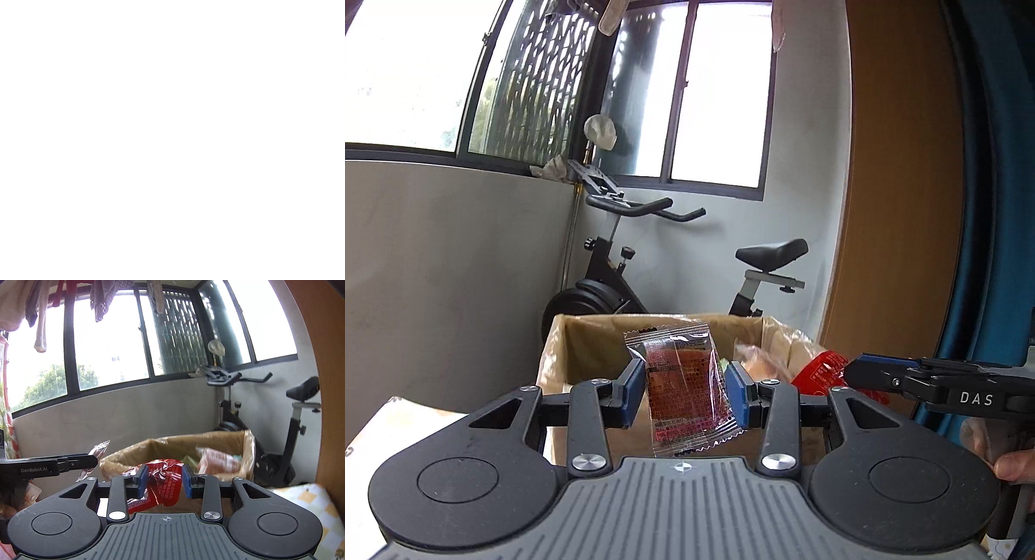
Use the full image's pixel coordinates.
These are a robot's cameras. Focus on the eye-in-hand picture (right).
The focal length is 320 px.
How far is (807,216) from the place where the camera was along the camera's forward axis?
120.4cm

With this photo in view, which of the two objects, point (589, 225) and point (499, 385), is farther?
point (589, 225)

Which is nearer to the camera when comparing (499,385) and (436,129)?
(436,129)

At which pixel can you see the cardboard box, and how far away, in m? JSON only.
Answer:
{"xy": [587, 339], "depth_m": 0.392}

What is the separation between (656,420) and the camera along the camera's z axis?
0.133 meters

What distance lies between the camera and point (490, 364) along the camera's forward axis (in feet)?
3.926

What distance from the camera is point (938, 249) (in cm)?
57.1

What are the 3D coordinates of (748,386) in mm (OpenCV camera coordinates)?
(23, 35, 113)

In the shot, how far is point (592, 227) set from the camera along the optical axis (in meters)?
1.513

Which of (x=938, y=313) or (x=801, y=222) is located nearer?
(x=938, y=313)

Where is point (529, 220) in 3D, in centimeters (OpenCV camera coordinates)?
(-67.6, -30.8, 127.4)

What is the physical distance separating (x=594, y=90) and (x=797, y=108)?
1.136 metres

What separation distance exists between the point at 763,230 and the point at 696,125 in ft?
2.117

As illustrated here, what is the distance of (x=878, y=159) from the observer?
59.1cm

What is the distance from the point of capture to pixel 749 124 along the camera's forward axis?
4.468 feet

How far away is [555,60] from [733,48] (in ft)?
3.184

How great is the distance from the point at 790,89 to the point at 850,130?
0.746 meters

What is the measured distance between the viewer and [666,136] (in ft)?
4.876

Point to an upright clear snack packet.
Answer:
(685, 388)
